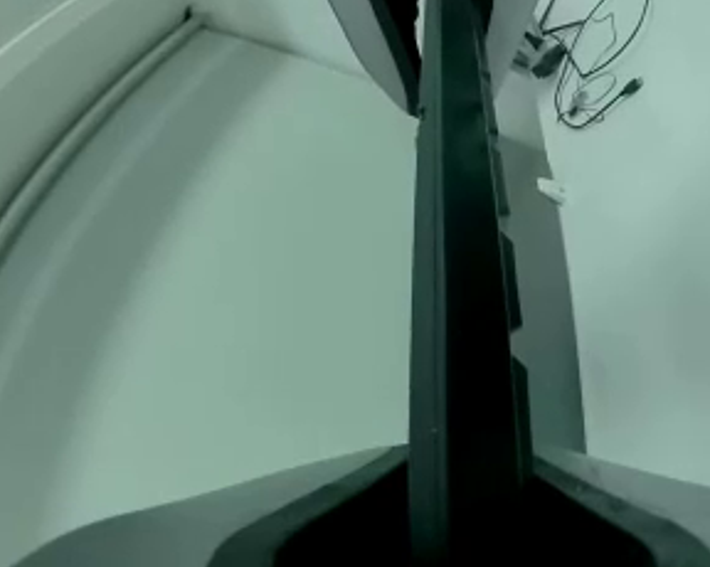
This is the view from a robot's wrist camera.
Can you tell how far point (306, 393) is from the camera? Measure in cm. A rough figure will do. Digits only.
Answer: 61
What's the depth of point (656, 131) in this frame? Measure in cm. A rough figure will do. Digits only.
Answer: 41
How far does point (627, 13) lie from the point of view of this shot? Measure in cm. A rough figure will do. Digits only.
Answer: 53
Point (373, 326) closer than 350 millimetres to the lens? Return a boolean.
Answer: False
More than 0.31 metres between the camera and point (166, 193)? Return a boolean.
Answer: True
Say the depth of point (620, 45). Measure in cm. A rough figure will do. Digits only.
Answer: 54
